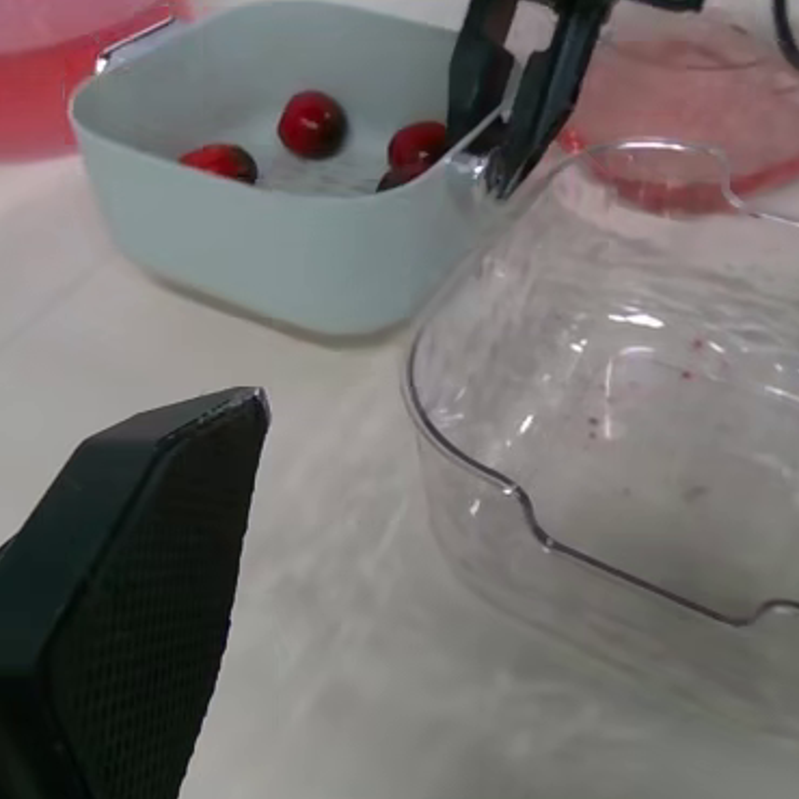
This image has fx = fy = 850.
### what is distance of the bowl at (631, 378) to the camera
Around 30.2 cm.

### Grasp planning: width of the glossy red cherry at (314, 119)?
Around 2.9 cm.

